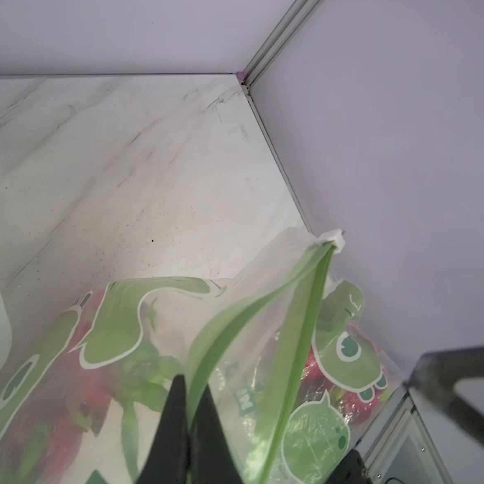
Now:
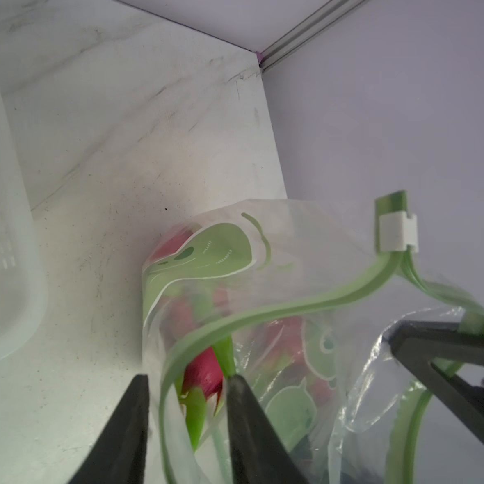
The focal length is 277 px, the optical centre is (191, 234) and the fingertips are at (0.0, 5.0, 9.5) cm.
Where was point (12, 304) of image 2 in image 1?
out of view
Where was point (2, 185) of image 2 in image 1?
out of view
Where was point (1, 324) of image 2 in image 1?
out of view
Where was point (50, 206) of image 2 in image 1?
[41, 260]
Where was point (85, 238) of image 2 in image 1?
[74, 281]
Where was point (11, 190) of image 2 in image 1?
out of view
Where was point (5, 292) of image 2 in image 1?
out of view
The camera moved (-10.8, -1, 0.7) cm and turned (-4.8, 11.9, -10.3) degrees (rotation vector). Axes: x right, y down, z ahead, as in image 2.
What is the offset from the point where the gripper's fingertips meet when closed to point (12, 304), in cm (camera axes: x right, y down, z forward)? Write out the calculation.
Match in image 1: out of view, so can't triangulate
Depth ≈ 19.5 cm
Right of the camera ≈ -12.6 cm
Down from the camera ≈ 4.6 cm
From the fingertips = (right, down, depth) - fingertips = (-12.6, 4.6, 19.5) - (0.0, 5.0, 9.5) = (-12.6, -0.4, 10.0) cm
Would the fingertips close on that exact spot? no
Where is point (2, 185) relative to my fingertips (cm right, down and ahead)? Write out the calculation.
Match in image 1: out of view, so can't triangulate
Depth ≈ 18.7 cm
Right of the camera ≈ -12.8 cm
Down from the camera ≈ -3.1 cm
From the fingertips = (right, down, depth) - fingertips = (-12.8, -3.1, 18.7) - (0.0, 5.0, 9.5) = (-12.8, -8.1, 9.2) cm
Would the fingertips close on that exact spot? no
